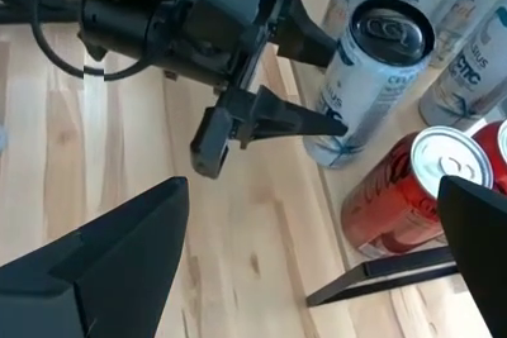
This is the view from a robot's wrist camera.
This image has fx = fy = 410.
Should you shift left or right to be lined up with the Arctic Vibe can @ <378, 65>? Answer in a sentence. Measured against the claw, the Arctic Vibe can @ <378, 65> lies right.
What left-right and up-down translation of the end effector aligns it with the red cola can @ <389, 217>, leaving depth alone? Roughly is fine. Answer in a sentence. Pointing the fingers straight at the red cola can @ <389, 217> calls for a shift of 2 in right and 4 in down.
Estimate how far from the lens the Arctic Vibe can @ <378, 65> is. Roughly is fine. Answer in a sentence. The range from the camera to the Arctic Vibe can @ <378, 65> is 10 in.
